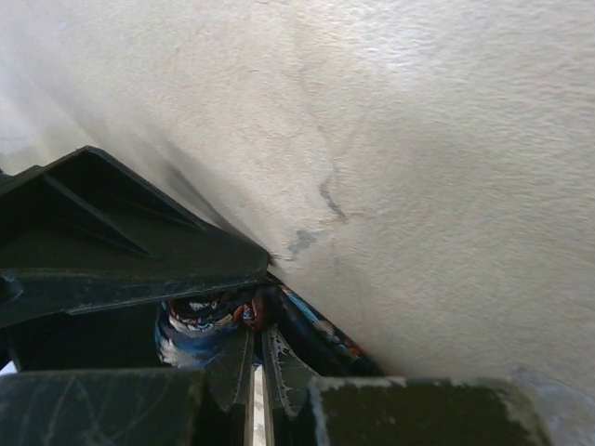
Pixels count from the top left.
(1) If you measured from the camera, would pixel (389, 294) or pixel (84, 195) be closer?
Solution: Pixel (389, 294)
(2) Which one's nearer, pixel (117, 292) or pixel (138, 398)?
Solution: Pixel (138, 398)
(3) Taking depth into account, what's the distance between pixel (117, 292) and pixel (26, 302) in centimetres?
Solution: 2.4 cm
(4) Checking: how far is pixel (26, 302) from my camera right now in centimetres?
Solution: 10.4 cm
(5) What depth would a depth sensor at the camera report for pixel (535, 372) in centimetres?
Solution: 9.6 cm
